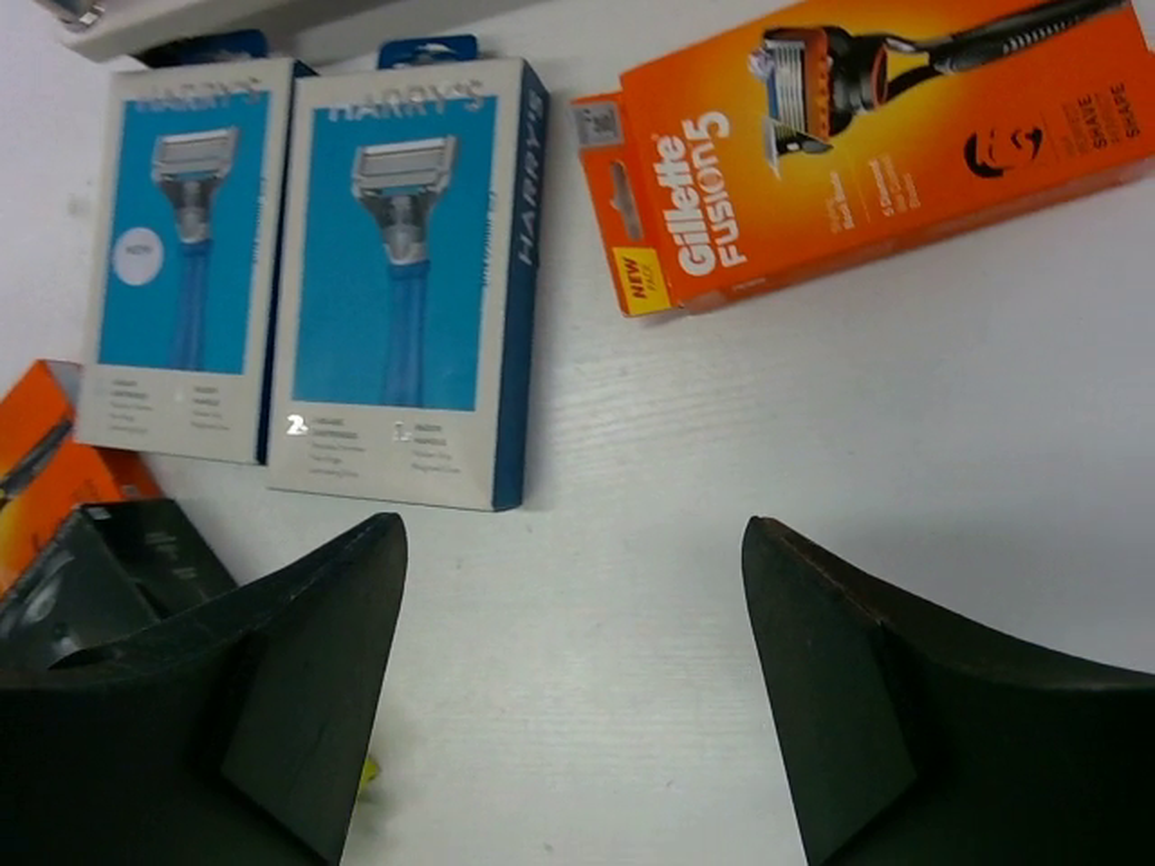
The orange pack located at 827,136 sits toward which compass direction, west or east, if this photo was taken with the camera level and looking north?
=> east
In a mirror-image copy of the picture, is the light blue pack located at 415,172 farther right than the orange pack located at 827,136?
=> yes
